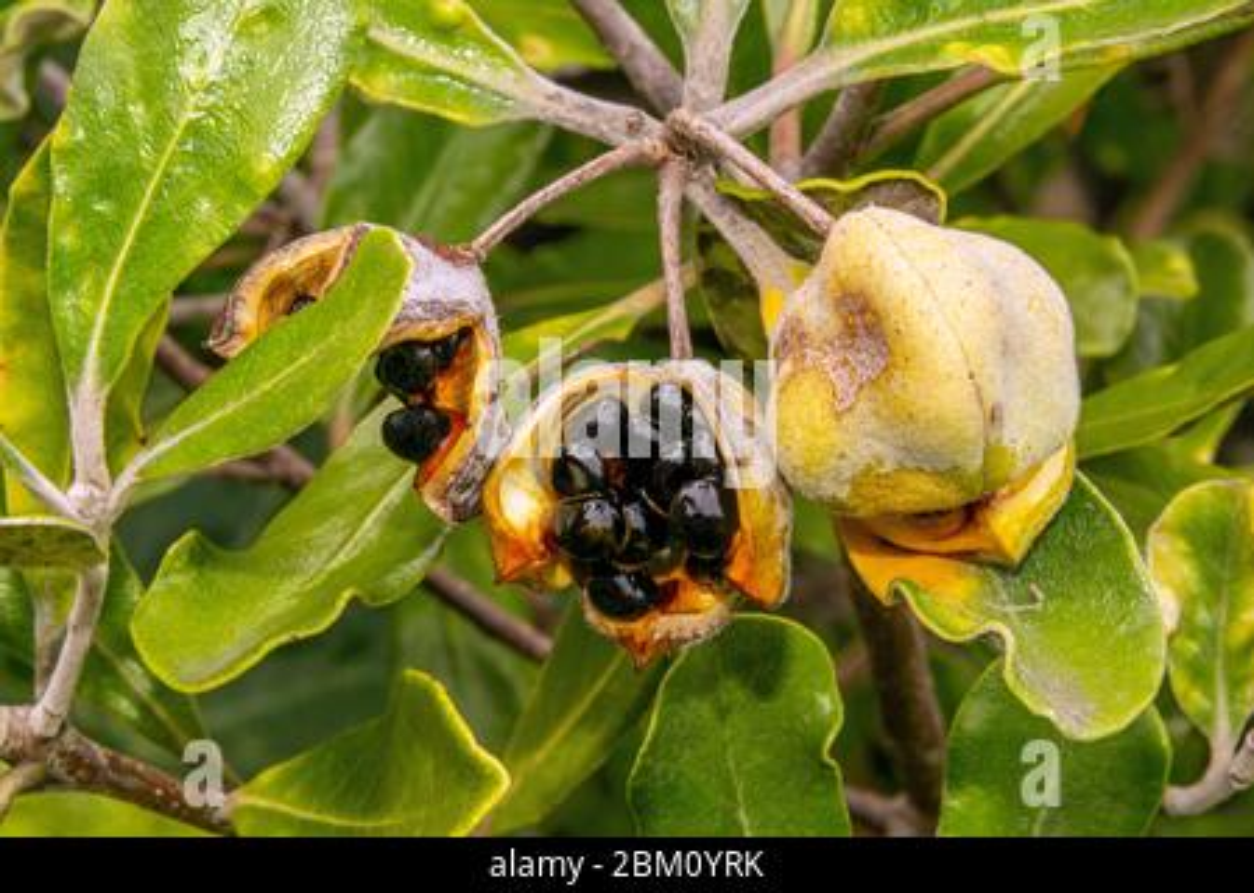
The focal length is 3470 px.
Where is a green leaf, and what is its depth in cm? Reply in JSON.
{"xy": [289, 570], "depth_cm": 23.0}
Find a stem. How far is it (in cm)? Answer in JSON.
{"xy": [906, 696], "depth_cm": 25.9}
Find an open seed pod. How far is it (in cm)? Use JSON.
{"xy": [920, 369], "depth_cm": 20.1}
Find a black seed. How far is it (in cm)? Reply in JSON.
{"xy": [705, 517], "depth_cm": 20.7}
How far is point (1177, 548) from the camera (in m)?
0.23
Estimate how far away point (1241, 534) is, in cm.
23.3
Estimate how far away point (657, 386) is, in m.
0.21
